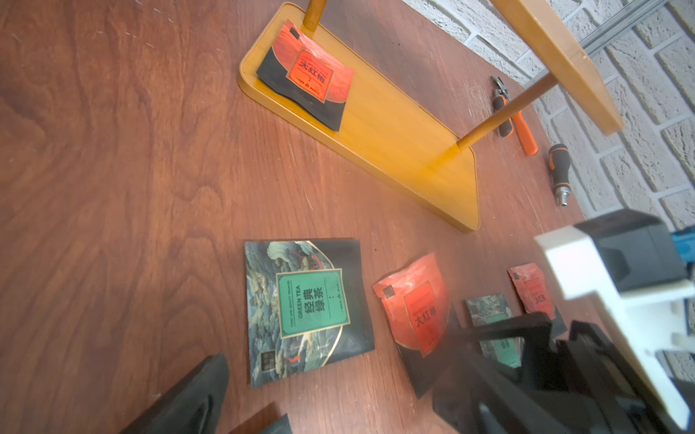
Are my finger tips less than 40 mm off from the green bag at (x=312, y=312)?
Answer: no
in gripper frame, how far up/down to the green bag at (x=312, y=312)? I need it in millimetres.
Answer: down 37 mm
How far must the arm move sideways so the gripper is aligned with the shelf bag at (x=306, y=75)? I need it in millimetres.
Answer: left 33 mm
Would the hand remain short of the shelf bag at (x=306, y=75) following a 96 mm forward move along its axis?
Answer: yes
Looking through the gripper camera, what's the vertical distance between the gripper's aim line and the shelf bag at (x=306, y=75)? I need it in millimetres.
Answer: up 101 mm
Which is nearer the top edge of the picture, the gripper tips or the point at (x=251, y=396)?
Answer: the gripper tips
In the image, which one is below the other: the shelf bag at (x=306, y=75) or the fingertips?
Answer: the fingertips
